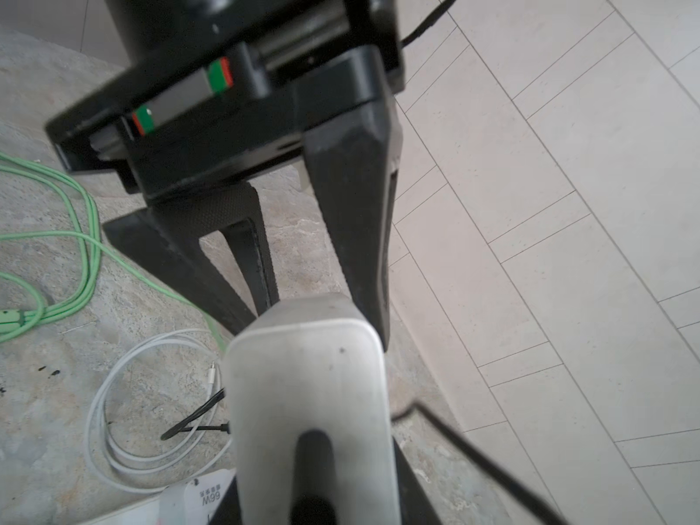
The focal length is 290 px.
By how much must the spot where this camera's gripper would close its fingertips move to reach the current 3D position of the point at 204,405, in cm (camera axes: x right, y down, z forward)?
(-12.3, 6.4, 15.9)

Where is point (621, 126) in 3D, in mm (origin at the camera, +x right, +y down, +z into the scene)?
(357, -167, 436)

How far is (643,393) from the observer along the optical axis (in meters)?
0.444

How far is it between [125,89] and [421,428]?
51.1 centimetres

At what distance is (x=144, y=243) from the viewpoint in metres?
0.087

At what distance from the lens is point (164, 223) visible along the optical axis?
0.282 ft

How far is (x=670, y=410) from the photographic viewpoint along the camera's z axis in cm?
43.0

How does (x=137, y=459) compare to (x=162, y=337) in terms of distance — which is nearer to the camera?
(x=137, y=459)

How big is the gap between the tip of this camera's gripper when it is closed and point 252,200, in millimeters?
100

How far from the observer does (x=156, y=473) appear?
20.3cm

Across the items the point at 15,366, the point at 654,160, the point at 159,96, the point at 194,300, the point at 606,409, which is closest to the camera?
the point at 159,96

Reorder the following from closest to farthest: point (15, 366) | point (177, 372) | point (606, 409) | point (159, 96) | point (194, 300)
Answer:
1. point (159, 96)
2. point (194, 300)
3. point (15, 366)
4. point (177, 372)
5. point (606, 409)

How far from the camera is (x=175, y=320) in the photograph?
27.0cm

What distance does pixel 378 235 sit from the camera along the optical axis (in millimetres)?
83

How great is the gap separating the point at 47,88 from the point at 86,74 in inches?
2.28

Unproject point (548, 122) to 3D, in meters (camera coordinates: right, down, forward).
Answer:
(0.290, -0.190, 0.473)

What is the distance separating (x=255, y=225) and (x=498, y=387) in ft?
1.843

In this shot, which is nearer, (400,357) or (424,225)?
(400,357)

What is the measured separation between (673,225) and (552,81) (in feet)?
0.785

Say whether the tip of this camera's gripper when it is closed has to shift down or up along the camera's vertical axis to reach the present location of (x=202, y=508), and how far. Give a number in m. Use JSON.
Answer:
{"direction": "down", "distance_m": 0.072}

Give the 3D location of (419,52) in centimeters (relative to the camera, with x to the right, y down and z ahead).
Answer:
(11.9, -34.4, 55.6)

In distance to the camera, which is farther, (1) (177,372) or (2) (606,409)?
(2) (606,409)

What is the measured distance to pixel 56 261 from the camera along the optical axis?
22.5cm

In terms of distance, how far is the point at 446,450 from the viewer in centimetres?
47.4

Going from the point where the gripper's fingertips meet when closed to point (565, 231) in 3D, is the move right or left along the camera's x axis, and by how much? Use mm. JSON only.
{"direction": "right", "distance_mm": 329}

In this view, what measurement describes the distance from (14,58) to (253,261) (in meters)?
0.386

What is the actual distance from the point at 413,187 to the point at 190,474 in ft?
1.738
